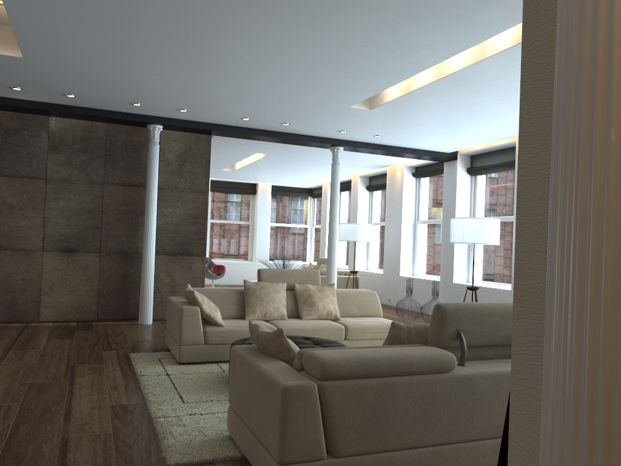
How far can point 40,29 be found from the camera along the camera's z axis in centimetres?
462

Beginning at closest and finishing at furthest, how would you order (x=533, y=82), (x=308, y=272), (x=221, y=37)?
(x=533, y=82) < (x=221, y=37) < (x=308, y=272)

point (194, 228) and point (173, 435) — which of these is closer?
point (173, 435)

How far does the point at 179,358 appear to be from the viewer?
524cm

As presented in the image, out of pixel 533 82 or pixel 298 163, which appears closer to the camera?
pixel 533 82

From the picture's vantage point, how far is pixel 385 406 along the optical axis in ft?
8.90

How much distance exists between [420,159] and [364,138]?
65.4 inches

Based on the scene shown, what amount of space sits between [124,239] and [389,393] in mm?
6139

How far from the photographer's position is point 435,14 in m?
4.01

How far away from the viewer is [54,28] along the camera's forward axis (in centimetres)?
459

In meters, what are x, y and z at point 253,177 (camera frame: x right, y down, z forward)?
(-1.53, -1.49, 14.47)

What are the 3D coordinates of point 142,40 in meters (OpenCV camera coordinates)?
(-1.49, -1.71, 4.77)

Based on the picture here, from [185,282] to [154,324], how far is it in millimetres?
802

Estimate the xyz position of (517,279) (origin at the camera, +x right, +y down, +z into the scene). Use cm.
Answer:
(57, 13, 148)

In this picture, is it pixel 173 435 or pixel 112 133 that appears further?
pixel 112 133

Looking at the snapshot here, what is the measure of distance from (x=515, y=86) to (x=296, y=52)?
2400 millimetres

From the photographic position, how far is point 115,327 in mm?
7413

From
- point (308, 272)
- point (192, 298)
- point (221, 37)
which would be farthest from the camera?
point (308, 272)

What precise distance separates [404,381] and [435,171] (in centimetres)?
843

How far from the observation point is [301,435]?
8.32 feet

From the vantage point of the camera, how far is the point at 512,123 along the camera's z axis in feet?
23.8

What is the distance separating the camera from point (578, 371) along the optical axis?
875 millimetres

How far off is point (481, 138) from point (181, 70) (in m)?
4.80
